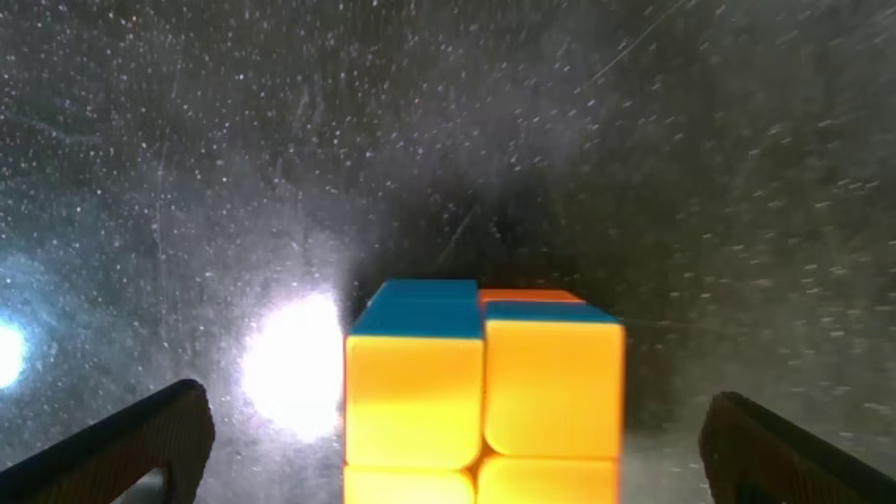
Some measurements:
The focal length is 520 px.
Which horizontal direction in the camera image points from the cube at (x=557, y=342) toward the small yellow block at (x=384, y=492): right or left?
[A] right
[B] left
[B] left
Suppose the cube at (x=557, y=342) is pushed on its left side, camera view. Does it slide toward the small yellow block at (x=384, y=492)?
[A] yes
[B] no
[B] no
